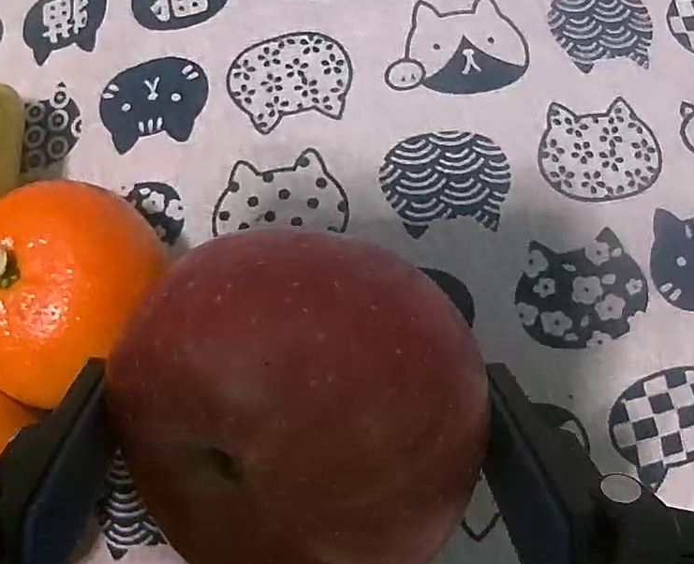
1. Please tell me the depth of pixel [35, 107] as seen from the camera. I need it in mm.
192 mm.
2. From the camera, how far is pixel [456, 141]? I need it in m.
0.178 m.
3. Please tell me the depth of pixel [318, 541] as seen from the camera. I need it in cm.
8.2 cm.
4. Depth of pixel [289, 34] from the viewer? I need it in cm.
18.7 cm.
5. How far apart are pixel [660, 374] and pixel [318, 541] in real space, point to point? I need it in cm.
11.8 cm.
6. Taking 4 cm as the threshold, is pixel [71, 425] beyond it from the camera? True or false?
True.
